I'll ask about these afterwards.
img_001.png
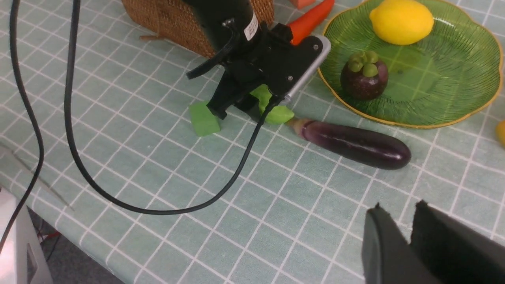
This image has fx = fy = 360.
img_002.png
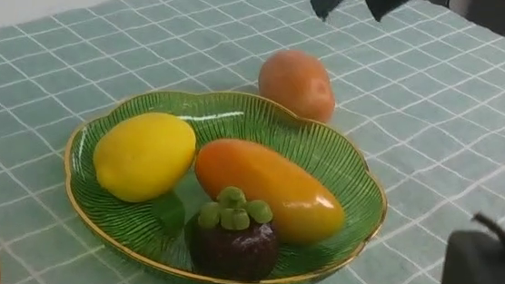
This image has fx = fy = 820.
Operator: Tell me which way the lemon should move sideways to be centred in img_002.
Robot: Right
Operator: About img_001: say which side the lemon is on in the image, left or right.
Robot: Right
